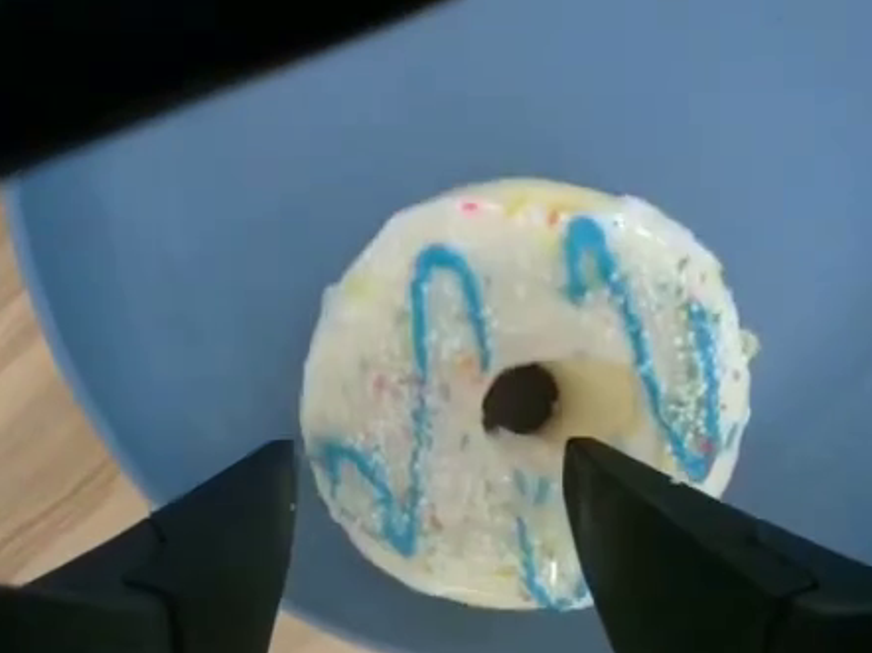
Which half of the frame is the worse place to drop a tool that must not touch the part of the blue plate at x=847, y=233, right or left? right
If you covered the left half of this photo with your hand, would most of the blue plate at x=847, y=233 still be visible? yes
